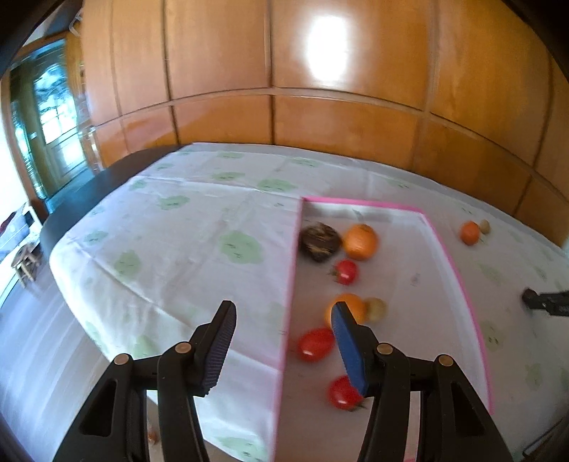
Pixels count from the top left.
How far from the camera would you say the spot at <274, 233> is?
about 27.8 cm

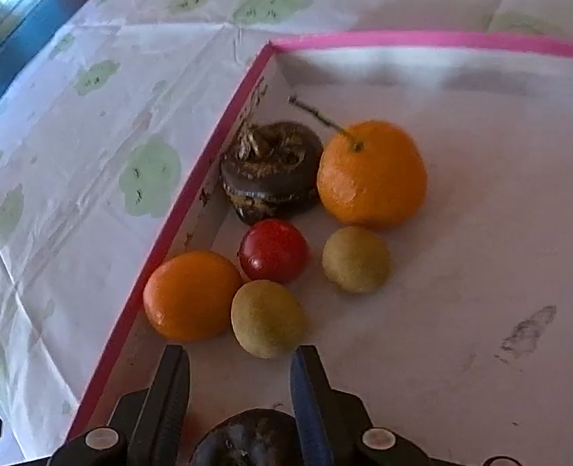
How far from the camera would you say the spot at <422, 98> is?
about 18.5 cm

